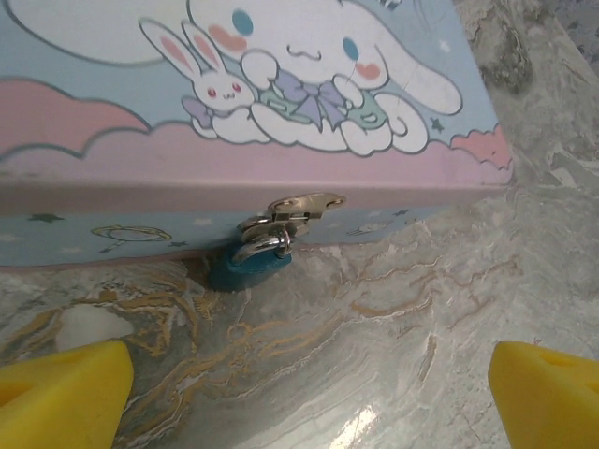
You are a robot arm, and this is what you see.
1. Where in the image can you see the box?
[234, 122]
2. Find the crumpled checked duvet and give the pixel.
Crumpled checked duvet not found
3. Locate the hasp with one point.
[295, 208]
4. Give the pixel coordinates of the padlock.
[244, 267]
